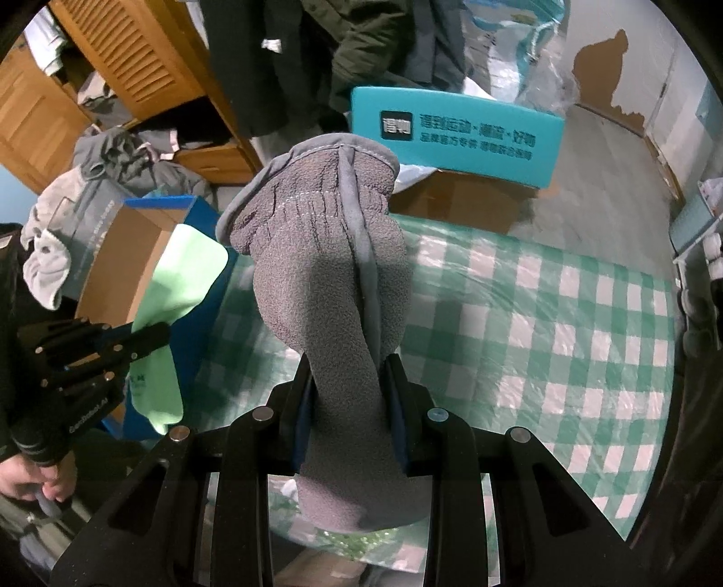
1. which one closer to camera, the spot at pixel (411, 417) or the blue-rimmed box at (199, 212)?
The spot at pixel (411, 417)
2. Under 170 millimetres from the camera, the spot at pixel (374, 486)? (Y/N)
Y
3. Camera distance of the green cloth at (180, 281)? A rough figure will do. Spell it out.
One hundred sixty-nine millimetres
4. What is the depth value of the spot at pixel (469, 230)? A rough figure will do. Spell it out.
Two hundred ninety-six millimetres
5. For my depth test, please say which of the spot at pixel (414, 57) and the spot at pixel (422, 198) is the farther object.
The spot at pixel (422, 198)
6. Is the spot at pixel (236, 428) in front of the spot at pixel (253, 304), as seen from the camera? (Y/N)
Y
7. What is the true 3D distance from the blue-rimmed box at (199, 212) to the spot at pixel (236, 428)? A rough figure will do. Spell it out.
Two hundred ninety millimetres
